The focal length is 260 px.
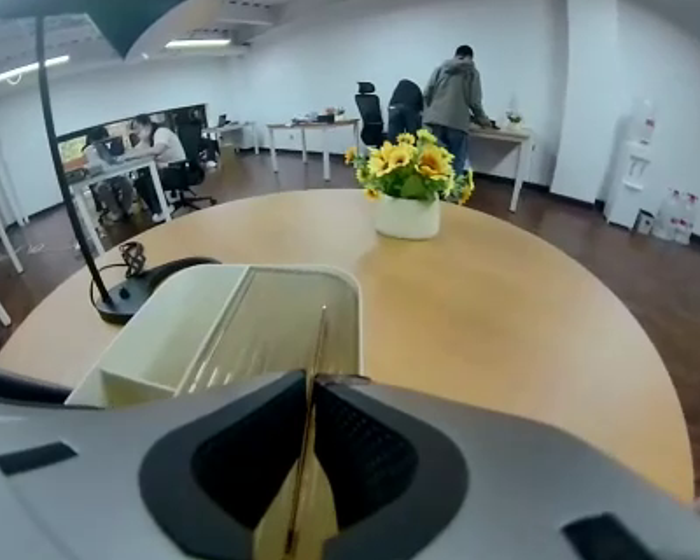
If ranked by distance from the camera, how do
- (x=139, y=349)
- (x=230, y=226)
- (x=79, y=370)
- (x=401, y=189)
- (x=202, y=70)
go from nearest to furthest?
(x=139, y=349), (x=79, y=370), (x=401, y=189), (x=230, y=226), (x=202, y=70)

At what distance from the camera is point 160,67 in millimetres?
3088

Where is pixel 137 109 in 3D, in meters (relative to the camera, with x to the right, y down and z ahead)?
(-3.740, -2.975, 3.153)

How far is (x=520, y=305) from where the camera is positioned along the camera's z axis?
0.33 meters

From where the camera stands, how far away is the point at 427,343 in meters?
0.29

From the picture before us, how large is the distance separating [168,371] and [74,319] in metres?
0.29

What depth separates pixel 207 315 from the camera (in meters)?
0.20

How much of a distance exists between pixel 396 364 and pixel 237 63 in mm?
6182

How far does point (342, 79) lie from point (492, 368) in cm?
426.2

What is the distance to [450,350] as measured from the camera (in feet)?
0.91

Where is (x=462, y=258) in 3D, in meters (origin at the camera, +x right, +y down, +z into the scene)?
(0.186, -0.033, 0.425)

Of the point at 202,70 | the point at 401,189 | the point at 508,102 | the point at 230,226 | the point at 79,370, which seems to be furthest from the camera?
the point at 202,70

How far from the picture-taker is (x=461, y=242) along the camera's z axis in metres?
0.47

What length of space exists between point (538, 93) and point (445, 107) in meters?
1.51

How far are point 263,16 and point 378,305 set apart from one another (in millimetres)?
5271

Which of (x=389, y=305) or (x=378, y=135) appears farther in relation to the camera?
(x=378, y=135)

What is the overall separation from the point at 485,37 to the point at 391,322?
3631 millimetres

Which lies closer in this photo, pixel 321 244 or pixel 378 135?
pixel 321 244

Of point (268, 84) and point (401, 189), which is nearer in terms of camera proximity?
point (401, 189)

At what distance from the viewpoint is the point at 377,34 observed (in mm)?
2656

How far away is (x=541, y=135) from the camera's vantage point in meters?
2.48

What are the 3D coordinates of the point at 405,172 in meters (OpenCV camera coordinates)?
(0.091, -0.169, 0.398)

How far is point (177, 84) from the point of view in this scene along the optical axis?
11.424 ft
